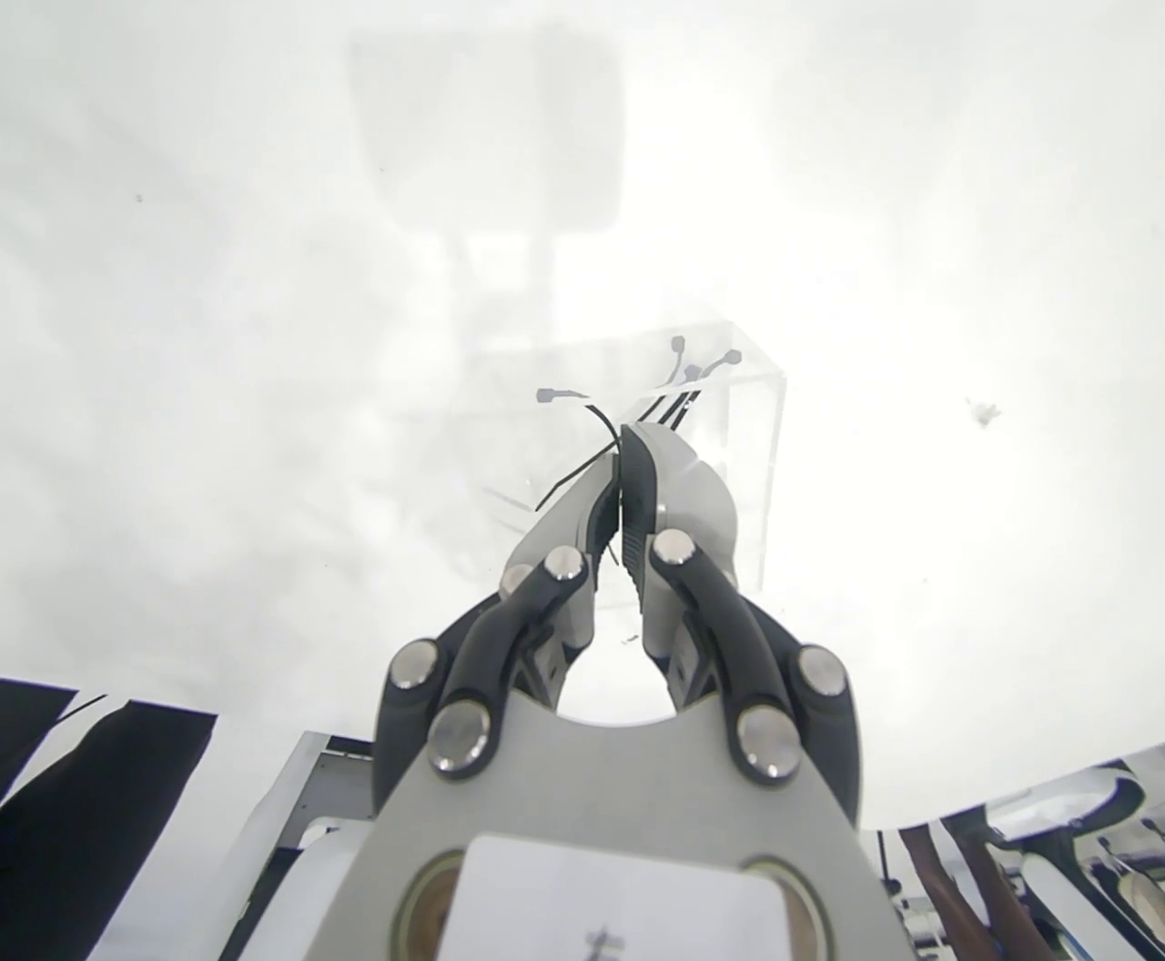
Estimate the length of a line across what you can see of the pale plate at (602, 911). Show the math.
True span ≈ 3.5 cm
Edges: (453, 898), (785, 898)
Span in the image = 785 − 453 = 332 px
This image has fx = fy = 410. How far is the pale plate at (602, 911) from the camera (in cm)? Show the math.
Depth = focal length × true span / span in the image = 410 × 3.5 / 332 = 4.3 cm
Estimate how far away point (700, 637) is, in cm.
7.4
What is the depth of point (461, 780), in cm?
5.4
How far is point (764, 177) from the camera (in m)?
0.116
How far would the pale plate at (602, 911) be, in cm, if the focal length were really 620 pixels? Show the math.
Depth = focal length × true span / span in the image = 620 × 3.5 / 332 = 6.5 cm
